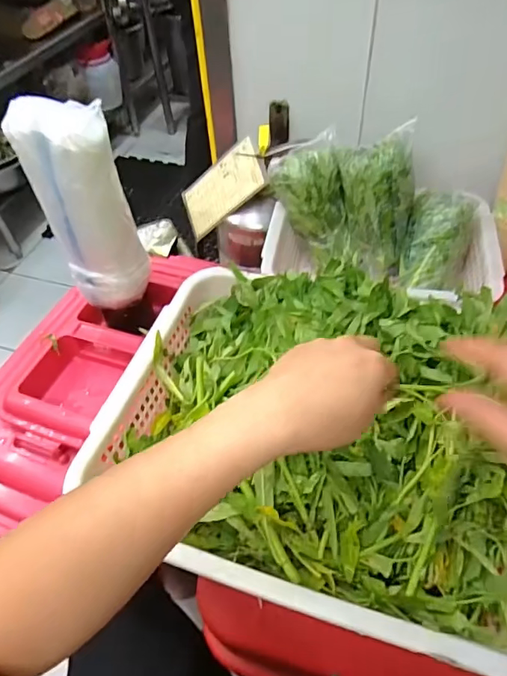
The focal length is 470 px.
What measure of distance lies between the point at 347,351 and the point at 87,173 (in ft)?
1.109

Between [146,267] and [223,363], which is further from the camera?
[146,267]

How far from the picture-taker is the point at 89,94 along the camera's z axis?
1838mm

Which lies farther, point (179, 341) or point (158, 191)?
point (158, 191)

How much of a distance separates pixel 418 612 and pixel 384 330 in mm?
265

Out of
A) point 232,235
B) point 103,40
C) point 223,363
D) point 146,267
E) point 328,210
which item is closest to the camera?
point 223,363

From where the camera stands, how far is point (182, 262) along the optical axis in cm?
86.7

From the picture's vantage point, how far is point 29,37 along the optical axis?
1602 millimetres

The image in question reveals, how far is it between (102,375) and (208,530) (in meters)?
0.302

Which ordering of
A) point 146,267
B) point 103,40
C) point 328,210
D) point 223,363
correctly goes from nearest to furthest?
point 223,363, point 146,267, point 328,210, point 103,40

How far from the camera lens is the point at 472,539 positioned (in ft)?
1.407

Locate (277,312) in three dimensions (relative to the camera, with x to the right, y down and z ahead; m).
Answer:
(0.026, -0.027, 0.507)

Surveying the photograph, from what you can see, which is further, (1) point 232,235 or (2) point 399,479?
(1) point 232,235

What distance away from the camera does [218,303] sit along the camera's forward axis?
577 millimetres

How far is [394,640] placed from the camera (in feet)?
1.110

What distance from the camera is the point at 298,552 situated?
1.373 feet

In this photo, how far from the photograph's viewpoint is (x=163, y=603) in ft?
1.842

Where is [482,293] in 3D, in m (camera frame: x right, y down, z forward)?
(0.255, -0.050, 0.521)

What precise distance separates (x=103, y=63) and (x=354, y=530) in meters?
2.084

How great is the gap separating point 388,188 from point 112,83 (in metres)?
1.682

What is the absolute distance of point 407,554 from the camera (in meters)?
0.421

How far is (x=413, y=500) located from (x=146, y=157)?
2016mm

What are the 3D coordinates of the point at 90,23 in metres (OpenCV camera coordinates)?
(-0.630, -1.218, 1.811)
